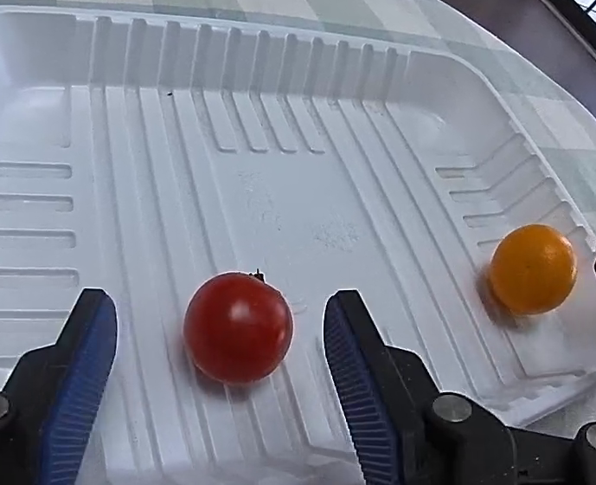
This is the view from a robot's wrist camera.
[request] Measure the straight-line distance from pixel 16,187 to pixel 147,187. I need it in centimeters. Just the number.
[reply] 4.7
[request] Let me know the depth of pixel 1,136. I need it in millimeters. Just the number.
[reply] 172
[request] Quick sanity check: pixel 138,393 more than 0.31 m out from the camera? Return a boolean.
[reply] False
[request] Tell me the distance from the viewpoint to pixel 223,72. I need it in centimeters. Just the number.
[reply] 22.6
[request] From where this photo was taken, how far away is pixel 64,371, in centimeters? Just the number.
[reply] 8.6
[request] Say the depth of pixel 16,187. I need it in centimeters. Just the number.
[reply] 16.3
